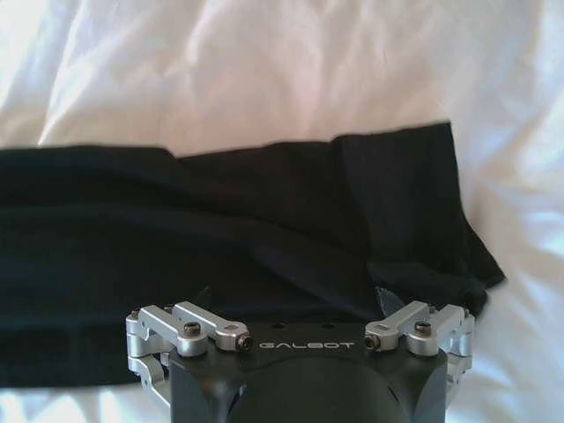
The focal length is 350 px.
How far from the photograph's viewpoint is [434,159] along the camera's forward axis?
23.7 centimetres

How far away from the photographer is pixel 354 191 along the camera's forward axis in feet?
0.783

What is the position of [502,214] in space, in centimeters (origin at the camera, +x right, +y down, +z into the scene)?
(15.9, 0.0, 24.3)

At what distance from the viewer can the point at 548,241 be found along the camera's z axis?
233 mm

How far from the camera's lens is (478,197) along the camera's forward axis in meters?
0.248

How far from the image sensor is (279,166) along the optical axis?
24.6 cm

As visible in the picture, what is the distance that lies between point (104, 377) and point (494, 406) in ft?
0.796

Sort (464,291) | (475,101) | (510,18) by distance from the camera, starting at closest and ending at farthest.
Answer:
(464,291), (475,101), (510,18)

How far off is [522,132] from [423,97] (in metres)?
0.078

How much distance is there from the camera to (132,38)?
11.45 inches

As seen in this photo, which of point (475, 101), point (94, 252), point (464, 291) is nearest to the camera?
point (464, 291)

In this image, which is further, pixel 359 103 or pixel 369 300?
pixel 359 103

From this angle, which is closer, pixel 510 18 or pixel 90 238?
pixel 90 238

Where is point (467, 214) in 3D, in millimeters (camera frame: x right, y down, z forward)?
(136, 0, 246)

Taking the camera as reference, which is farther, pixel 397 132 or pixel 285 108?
pixel 285 108

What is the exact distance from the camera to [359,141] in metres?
0.246

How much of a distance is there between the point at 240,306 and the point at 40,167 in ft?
0.576

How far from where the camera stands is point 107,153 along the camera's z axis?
9.55 inches

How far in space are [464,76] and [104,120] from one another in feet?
0.959

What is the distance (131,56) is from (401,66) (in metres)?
0.224

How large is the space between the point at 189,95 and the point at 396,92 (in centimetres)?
16.6

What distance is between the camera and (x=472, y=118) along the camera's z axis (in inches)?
10.53

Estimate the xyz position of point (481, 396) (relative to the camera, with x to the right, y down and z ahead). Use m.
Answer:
(0.125, 0.111, 0.210)
